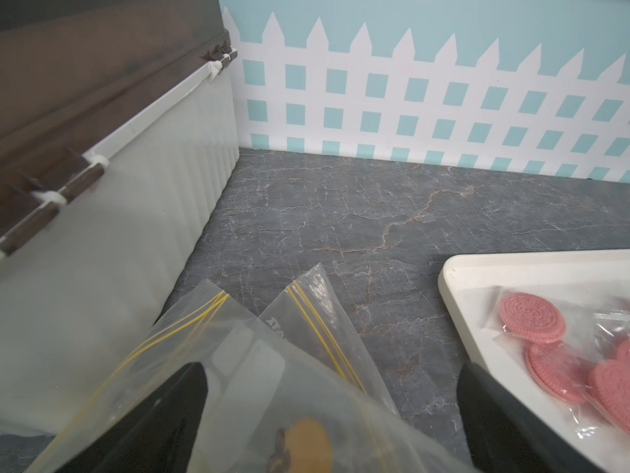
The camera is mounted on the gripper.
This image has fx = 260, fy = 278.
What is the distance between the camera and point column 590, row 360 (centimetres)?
around 18.8 cm
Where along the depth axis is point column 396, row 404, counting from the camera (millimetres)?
around 180 mm
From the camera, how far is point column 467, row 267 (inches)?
around 9.5 in
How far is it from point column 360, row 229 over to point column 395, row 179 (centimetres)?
around 12.1 cm
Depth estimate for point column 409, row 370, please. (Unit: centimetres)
around 19.6 cm
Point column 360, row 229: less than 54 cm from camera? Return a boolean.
true
